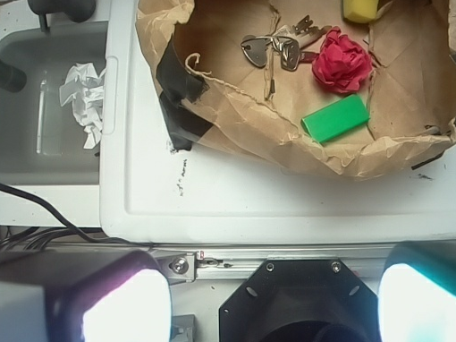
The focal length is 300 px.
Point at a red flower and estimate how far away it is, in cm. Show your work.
Location: (342, 64)
Edge pixels: (323, 86), (357, 44)
Size in pixels = √((357 - 323)² + (86 - 44)²) = 54 px
True size ≈ 4.9 cm
Depth = focal length × true size / size in pixels = 300 × 4.9 / 54 = 27.2 cm
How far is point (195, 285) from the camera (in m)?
0.28
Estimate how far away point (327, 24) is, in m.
0.30
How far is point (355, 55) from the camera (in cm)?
25.9
